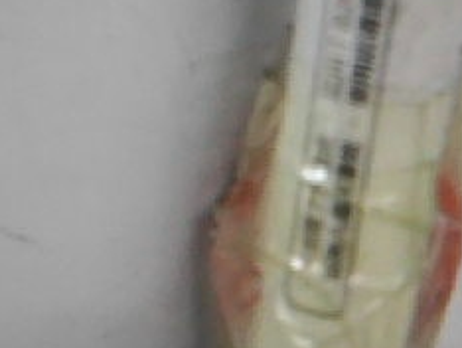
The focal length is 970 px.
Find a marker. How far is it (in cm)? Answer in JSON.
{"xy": [338, 240], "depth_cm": 9.5}
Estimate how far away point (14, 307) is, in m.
0.11
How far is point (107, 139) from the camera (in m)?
0.11
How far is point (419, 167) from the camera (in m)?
0.09
